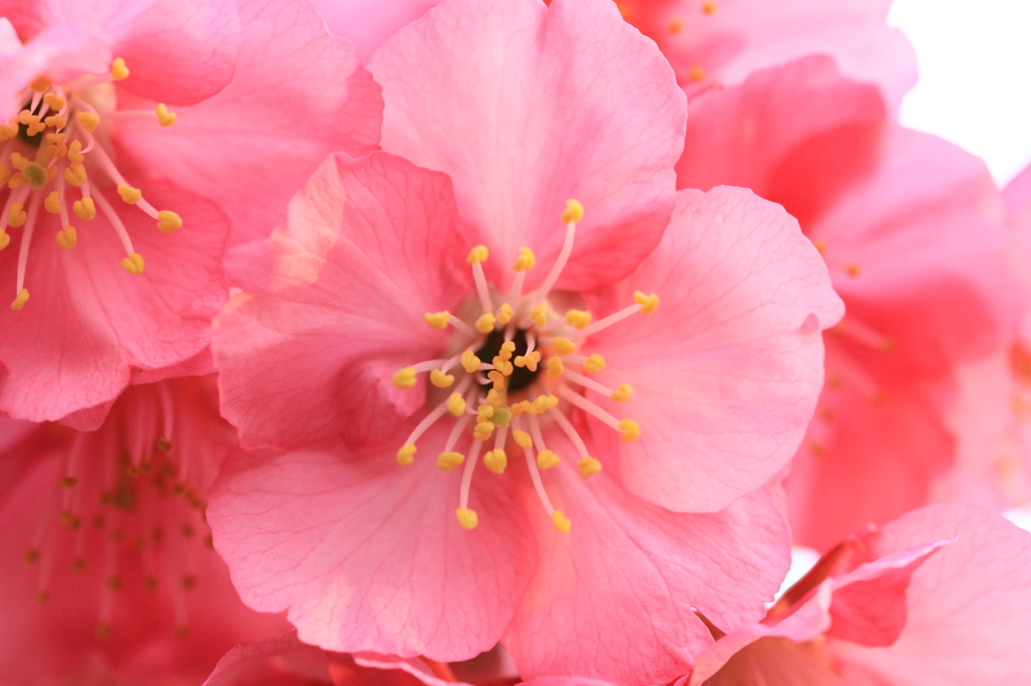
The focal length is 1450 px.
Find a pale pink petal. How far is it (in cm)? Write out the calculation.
Pixel: (373, 551)
Edges: (208, 511), (524, 585)
Size in the image = sqrt((524 - 208)^2 + (585 - 511)^2) = 325 px
Physical size: about 1.3 cm
Distance from the camera = focal length * physical size / size in the image = 1450 * 1.3 / 325 = 5.8 cm
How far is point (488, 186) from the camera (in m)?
0.06
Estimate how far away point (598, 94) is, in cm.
5.8
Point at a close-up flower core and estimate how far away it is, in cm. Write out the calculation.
Pixel: (517, 376)
Edges: (464, 524), (578, 203)
Size in the image = sqrt((578 - 464)^2 + (524 - 203)^2) = 341 px
Physical size: about 1.4 cm
Distance from the camera = focal length * physical size / size in the image = 1450 * 1.4 / 341 = 6.0 cm
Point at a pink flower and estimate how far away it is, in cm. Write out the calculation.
Pixel: (879, 271)
Edges: (818, 56), (916, 506)
Size in the image = sqrt((916 - 818)^2 + (506 - 56)^2) = 461 px
Physical size: about 2.4 cm
Distance from the camera = focal length * physical size / size in the image = 1450 * 2.4 / 461 = 7.5 cm
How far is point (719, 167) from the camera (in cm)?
6.7
